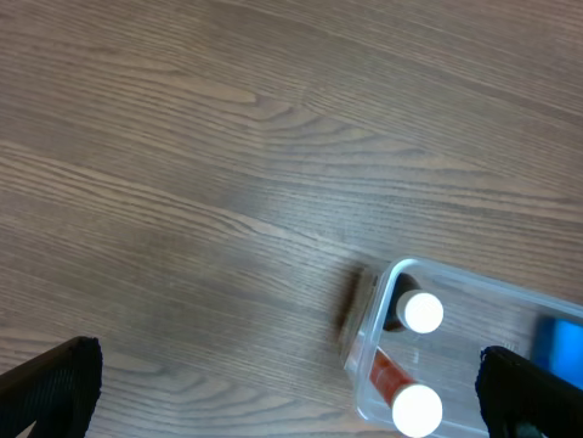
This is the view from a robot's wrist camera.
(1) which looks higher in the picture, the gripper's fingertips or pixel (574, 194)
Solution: Pixel (574, 194) is higher in the picture.
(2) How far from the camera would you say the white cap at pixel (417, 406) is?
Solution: I'd estimate 262 mm.
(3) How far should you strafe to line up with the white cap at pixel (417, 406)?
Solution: About 87 mm right.
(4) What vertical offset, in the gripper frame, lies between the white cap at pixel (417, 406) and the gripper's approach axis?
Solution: 155 mm down in the wrist view.
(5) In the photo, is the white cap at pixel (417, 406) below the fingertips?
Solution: Yes.
